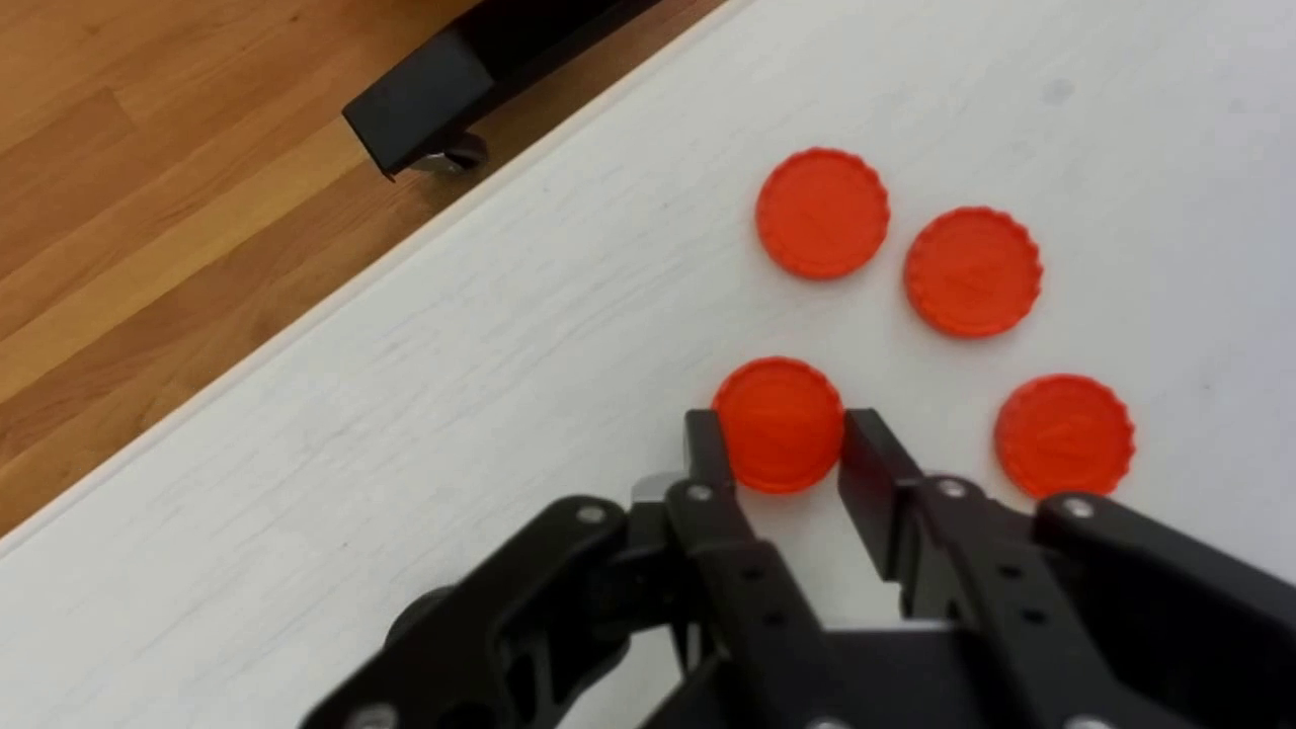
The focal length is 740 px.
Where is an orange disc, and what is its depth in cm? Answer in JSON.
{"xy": [780, 425], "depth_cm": 17.2}
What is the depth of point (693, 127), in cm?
18.2
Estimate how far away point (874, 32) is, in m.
0.182
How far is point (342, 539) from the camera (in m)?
0.179
